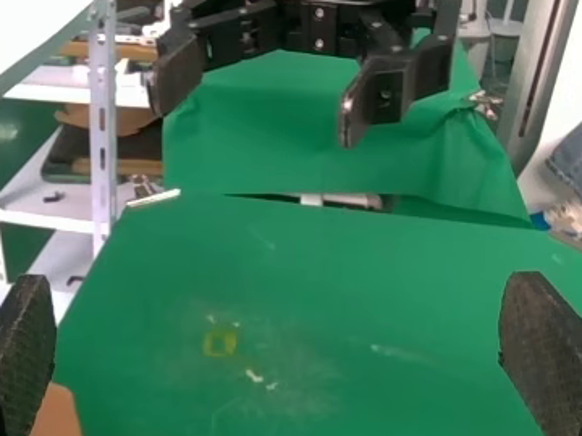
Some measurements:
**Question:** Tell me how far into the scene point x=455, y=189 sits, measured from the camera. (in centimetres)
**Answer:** Depth: 140 centimetres.

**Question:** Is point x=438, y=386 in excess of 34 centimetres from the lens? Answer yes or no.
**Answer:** Yes.

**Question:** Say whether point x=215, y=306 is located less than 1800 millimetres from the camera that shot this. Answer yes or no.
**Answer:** Yes.

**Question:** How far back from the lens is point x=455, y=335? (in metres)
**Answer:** Its depth is about 0.73 metres.

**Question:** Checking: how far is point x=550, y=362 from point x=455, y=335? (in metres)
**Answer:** Roughly 0.61 metres.

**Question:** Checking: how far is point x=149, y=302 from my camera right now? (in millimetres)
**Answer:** Roughly 722 millimetres.

